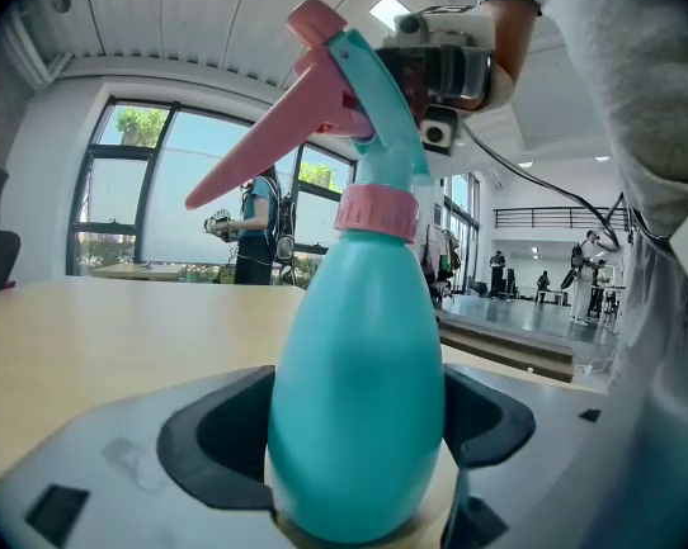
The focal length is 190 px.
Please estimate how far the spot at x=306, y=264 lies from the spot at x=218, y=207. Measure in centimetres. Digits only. 119.2
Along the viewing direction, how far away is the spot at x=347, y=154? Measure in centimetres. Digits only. 241.9
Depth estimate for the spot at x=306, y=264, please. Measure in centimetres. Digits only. 238.4
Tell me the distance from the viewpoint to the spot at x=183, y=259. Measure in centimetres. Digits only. 158.9
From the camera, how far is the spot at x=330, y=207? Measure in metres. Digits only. 2.492
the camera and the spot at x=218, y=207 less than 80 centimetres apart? no
